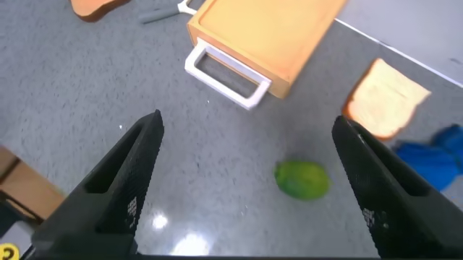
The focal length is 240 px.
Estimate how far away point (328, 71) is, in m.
0.44
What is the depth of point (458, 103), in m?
0.42
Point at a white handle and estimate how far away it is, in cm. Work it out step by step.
Pixel: (203, 48)
Edge pixels: (190, 53), (262, 96)
Size in pixels = √((262 - 190)² + (96 - 53)²) = 84 px
Physical size ≈ 14.7 cm
Depth = focal length · physical size / size in pixels = 240 · 14.7 / 84 = 42.0 cm
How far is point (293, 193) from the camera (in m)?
0.35
